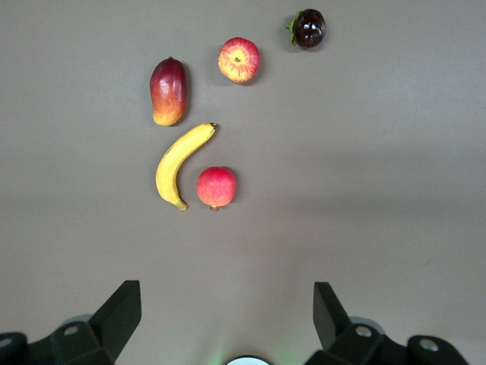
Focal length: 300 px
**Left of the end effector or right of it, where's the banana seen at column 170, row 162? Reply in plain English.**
Aligning the TCP with the banana seen at column 170, row 162 requires a shift to the left.

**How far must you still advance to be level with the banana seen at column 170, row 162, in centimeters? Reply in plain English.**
The approach-axis offset between the TCP and the banana seen at column 170, row 162 is 41.7 cm.

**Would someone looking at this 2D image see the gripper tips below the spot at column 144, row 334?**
No.

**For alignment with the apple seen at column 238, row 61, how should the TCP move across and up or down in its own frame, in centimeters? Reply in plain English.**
In the gripper's frame, pointing the fingers straight at the apple seen at column 238, row 61 calls for a shift of 0.2 cm to the left and 24.5 cm up.

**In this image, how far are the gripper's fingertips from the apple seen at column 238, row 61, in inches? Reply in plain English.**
The apple seen at column 238, row 61 lies roughly 17.3 in from the fingertips.

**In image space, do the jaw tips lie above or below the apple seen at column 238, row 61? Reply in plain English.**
In the image, the jaw tips are below the apple seen at column 238, row 61.

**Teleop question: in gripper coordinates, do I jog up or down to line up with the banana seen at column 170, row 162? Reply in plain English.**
In gripper coordinates, the vertical direction toward the banana seen at column 170, row 162 is up.

